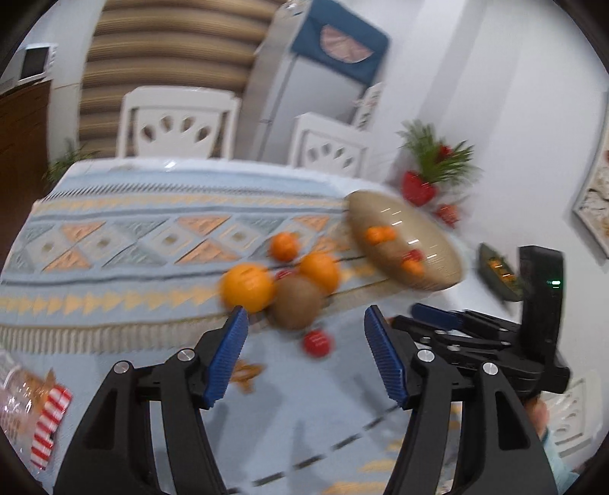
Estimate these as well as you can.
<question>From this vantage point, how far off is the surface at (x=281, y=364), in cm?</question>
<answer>21.6 centimetres</answer>
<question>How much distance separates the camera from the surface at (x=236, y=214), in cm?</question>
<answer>37.4 centimetres</answer>
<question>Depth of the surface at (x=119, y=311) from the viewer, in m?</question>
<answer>0.180 metres</answer>
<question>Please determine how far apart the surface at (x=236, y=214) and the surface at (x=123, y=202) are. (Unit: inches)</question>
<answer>7.9 inches</answer>
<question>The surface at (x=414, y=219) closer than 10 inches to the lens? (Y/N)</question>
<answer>N</answer>
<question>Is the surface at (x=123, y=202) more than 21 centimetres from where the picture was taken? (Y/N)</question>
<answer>Y</answer>
